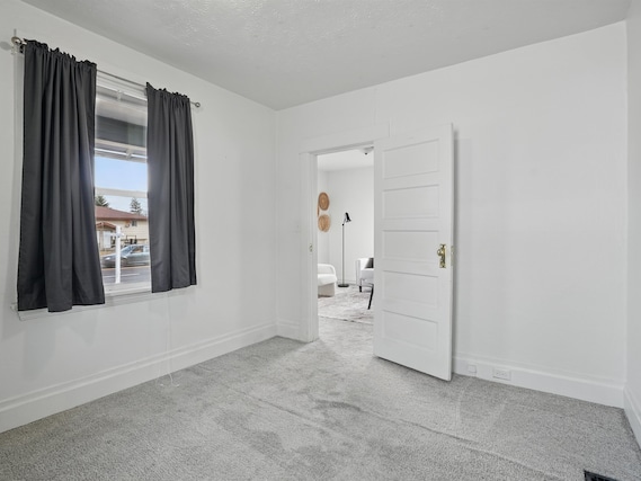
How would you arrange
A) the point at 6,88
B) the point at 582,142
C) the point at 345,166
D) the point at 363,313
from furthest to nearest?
the point at 345,166 → the point at 363,313 → the point at 582,142 → the point at 6,88

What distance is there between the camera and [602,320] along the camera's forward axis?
7.73 ft

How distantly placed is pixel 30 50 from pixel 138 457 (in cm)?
238

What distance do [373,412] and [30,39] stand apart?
3.11 meters

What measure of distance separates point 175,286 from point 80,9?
193cm

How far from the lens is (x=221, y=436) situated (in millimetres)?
1941

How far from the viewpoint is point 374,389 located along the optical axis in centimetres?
254

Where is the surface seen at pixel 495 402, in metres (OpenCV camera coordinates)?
(1.18, 1.10, 2.35)

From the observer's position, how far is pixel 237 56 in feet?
8.80

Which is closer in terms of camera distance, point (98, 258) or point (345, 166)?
point (98, 258)

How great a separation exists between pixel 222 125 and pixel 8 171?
5.67ft

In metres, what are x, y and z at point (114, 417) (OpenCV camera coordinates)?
(-1.29, 1.11, 2.14)

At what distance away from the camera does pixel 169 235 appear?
2697mm

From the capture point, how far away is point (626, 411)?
2.17 m

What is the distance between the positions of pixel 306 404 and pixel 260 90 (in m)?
2.81

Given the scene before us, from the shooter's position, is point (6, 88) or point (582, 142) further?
point (582, 142)

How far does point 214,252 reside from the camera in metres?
3.22

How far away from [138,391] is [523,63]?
374 centimetres

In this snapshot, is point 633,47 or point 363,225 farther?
point 363,225

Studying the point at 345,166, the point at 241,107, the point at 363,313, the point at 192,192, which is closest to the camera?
the point at 192,192

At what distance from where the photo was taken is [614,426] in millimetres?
2058

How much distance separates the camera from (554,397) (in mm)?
2430

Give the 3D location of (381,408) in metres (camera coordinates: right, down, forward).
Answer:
(0.40, 1.10, 2.26)
